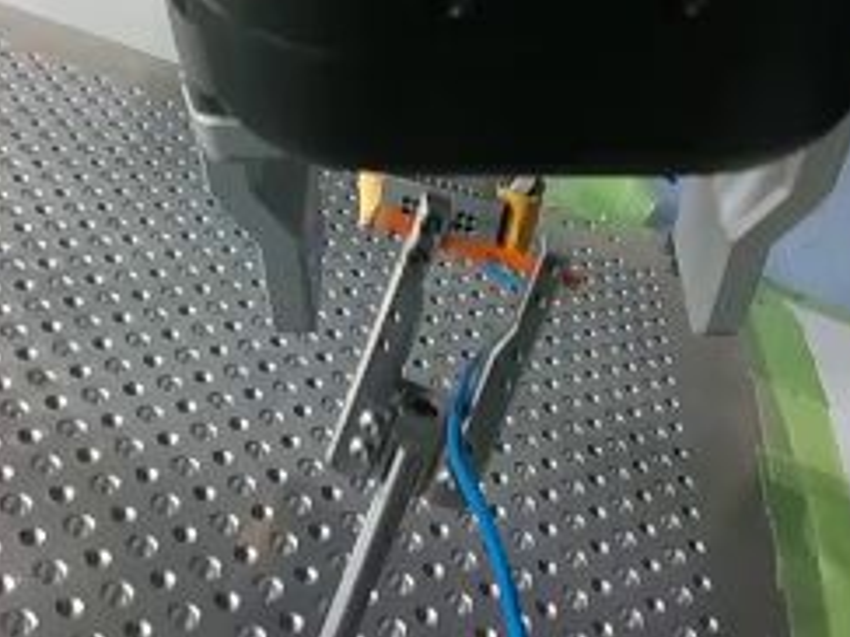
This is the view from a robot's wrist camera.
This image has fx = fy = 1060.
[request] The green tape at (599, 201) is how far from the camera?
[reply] 707 millimeters.
